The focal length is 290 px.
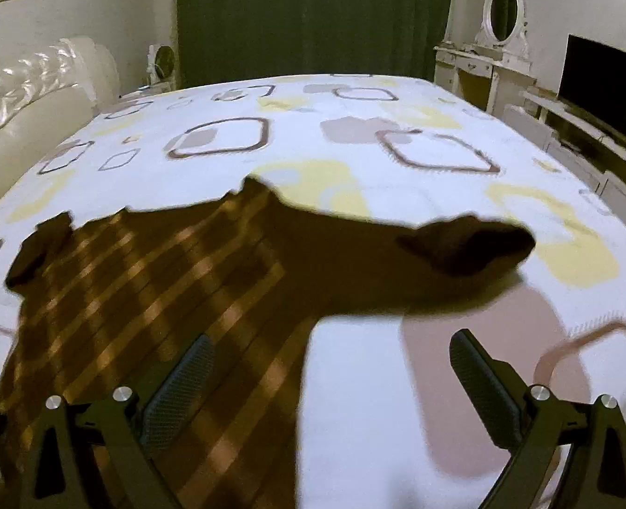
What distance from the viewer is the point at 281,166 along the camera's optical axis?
48.1cm

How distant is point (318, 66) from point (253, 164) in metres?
2.539

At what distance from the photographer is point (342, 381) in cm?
21.1

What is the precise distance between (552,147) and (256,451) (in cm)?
189.9

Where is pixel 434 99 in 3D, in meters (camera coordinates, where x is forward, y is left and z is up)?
(0.933, -0.469, 0.611)

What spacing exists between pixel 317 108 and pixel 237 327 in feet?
2.338

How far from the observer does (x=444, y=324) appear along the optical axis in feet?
0.796

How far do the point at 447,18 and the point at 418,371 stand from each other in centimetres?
337.4

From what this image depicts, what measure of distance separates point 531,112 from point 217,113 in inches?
77.39

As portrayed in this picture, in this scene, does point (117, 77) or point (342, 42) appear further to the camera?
point (342, 42)

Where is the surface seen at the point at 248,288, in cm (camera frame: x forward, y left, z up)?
(28.1, 6.5, -3.4)

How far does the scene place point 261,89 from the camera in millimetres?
1036

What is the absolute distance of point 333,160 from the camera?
1.617ft

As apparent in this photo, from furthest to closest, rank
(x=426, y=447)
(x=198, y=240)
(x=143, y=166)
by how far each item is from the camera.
(x=143, y=166) → (x=198, y=240) → (x=426, y=447)

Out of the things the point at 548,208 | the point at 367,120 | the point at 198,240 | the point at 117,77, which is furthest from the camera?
the point at 117,77

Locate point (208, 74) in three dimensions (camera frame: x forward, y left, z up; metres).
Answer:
(2.361, 1.097, 1.814)

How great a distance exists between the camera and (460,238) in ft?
0.875

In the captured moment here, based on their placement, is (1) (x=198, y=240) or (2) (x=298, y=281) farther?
(1) (x=198, y=240)

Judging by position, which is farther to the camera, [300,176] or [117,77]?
[117,77]

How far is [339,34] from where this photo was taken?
7.111 ft

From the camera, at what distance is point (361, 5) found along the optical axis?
1.956 meters

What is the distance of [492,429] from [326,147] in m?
0.544

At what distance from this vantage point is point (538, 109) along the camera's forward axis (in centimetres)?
129.3
